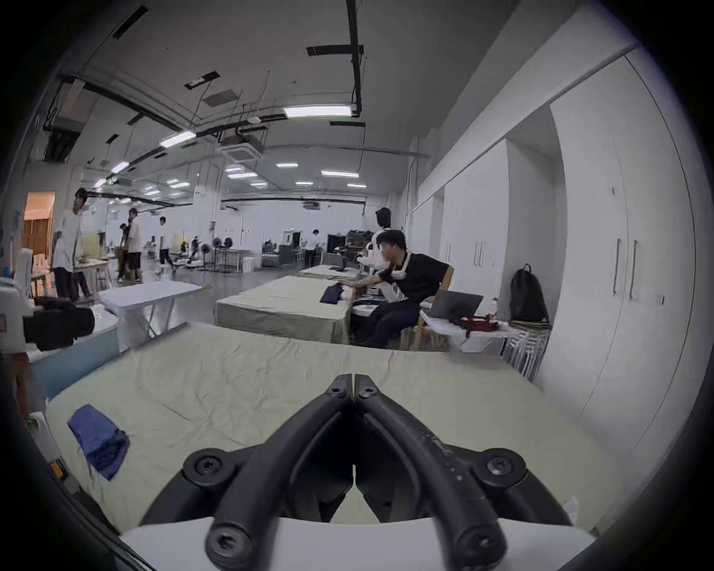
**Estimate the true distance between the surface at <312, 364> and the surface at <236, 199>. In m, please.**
8.33

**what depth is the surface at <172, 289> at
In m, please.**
0.95

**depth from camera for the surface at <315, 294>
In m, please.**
2.27

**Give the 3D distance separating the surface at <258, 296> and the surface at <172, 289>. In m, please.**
0.98

